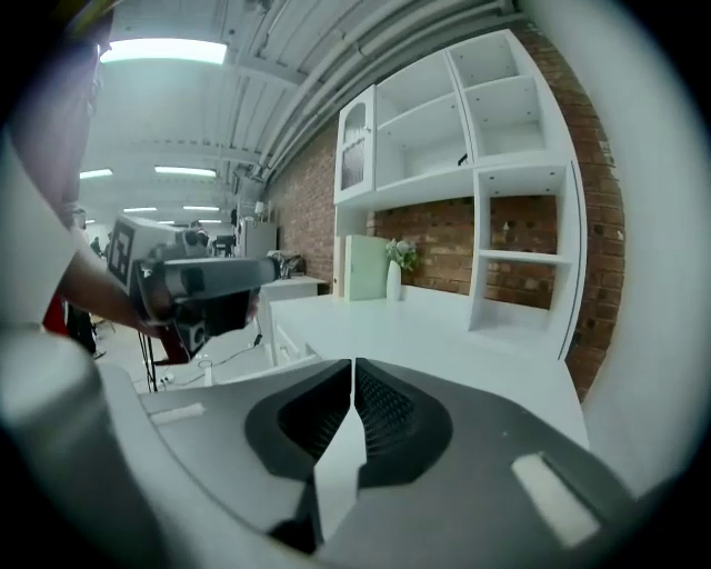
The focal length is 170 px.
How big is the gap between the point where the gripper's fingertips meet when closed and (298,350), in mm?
461

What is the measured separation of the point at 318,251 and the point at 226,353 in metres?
1.546

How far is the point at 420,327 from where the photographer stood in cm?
53.6

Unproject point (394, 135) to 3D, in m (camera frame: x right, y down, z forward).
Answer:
(0.186, -0.695, 0.650)

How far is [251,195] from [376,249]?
456.4cm

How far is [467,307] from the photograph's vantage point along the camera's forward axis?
620mm

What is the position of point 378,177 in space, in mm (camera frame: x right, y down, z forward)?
(98, -455, 677)

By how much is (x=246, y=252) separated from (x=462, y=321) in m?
2.777

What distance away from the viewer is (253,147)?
219.8cm

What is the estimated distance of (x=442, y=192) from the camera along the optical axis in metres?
0.610

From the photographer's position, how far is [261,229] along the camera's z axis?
2.422m

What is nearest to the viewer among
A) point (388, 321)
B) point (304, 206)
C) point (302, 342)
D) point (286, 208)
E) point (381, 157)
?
point (302, 342)

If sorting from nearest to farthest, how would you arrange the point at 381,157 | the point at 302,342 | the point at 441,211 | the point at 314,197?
the point at 302,342 < the point at 381,157 < the point at 441,211 < the point at 314,197

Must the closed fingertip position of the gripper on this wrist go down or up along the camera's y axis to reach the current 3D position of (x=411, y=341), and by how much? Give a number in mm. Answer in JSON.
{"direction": "down", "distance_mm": 122}

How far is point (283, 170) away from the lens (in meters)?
2.479

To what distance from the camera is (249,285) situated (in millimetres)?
133

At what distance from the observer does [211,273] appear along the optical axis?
0.113 m

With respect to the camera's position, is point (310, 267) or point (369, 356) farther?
point (310, 267)

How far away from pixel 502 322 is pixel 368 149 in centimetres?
91.1

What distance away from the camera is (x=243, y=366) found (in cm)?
136.6

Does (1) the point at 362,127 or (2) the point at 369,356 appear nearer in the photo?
(2) the point at 369,356

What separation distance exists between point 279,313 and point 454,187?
84.5 centimetres

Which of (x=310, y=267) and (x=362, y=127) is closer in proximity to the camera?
(x=362, y=127)

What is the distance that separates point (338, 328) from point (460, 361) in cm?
35.7

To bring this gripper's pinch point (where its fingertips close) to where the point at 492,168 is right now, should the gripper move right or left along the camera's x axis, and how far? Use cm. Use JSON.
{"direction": "right", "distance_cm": 39.1}

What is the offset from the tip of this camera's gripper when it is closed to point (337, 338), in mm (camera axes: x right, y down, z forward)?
(-47, 113, 349)

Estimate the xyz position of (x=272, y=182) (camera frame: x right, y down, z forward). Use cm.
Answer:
(-173.4, -201.1, 299.9)
